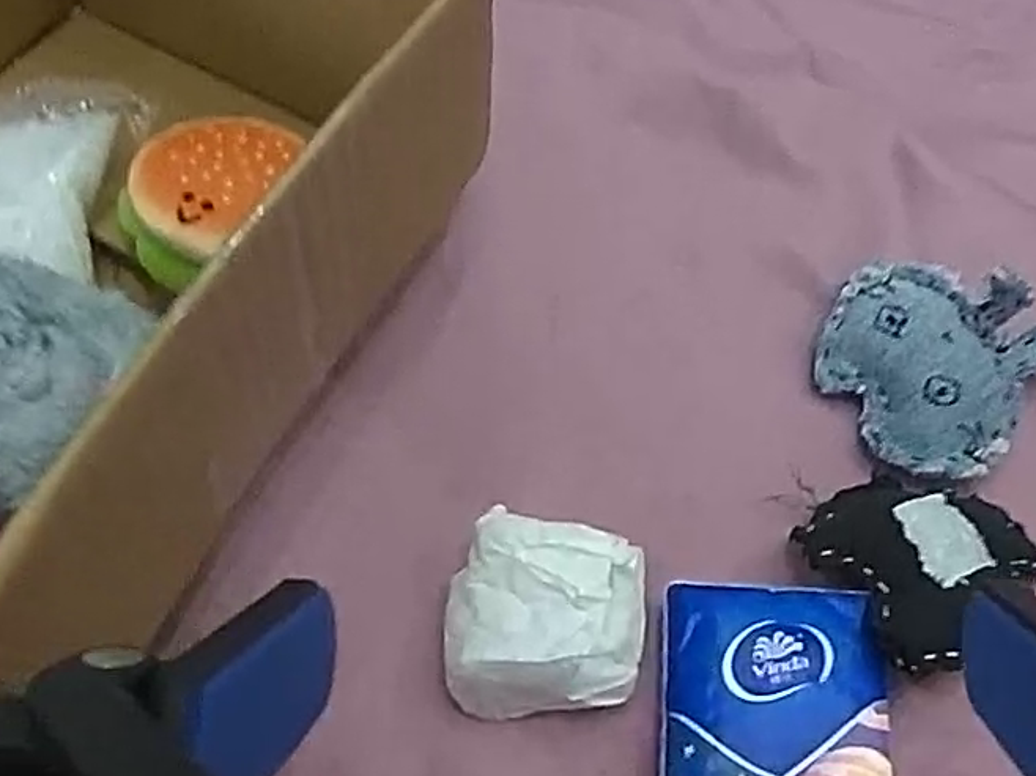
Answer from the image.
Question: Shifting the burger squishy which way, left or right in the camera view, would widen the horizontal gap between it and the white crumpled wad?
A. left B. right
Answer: A.

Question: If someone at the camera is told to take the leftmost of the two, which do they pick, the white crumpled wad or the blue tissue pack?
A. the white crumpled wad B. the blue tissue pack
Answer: A.

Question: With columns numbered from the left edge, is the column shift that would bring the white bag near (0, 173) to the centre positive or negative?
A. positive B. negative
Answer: A.

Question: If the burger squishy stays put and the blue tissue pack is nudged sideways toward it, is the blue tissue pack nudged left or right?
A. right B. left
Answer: B.

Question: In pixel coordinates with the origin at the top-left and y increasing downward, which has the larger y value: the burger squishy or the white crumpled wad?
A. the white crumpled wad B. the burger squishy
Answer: A.

